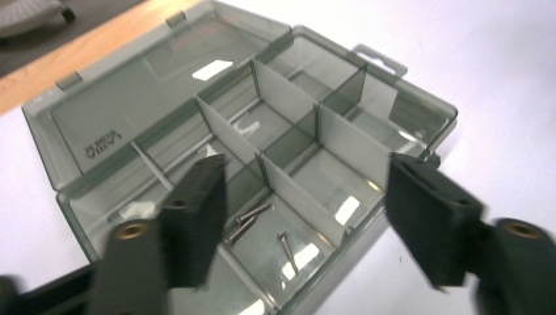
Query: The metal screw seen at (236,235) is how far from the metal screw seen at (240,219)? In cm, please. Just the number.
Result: 1.0
